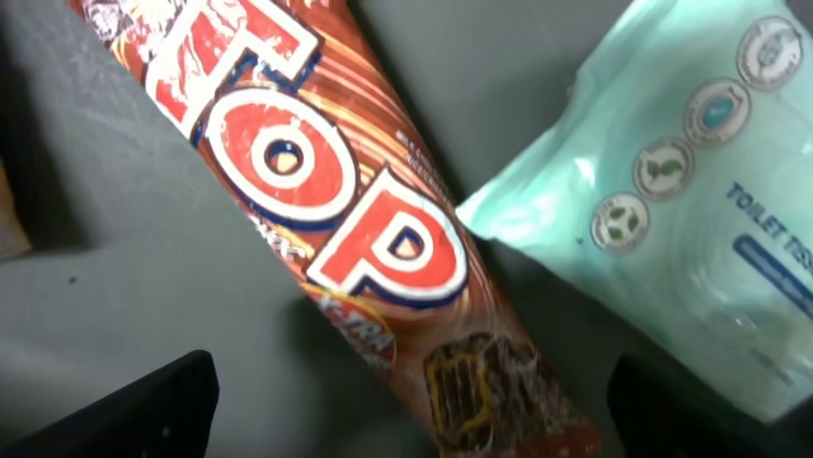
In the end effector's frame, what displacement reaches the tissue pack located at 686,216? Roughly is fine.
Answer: right: 7 cm / up: 3 cm / forward: 2 cm
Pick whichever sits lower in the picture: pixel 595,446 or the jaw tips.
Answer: pixel 595,446
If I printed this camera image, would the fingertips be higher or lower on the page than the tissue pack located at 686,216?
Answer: lower
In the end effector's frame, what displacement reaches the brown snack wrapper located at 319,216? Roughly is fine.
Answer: left: 2 cm / up: 3 cm / forward: 1 cm
